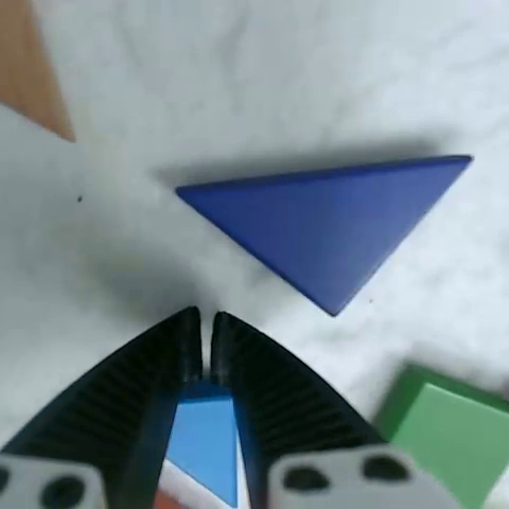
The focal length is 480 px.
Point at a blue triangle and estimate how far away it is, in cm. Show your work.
Pixel: (329, 218)
Edges: (323, 168), (337, 314)
Size in the image = sqrt((337 - 323)^2 + (314 - 168)^2) = 147 px
Physical size: about 3.6 cm
Distance from the camera = focal length * physical size / size in the image = 480 * 3.6 / 147 = 11.8 cm
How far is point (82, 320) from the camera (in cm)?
11.9
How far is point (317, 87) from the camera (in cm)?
10.9
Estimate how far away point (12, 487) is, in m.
0.071
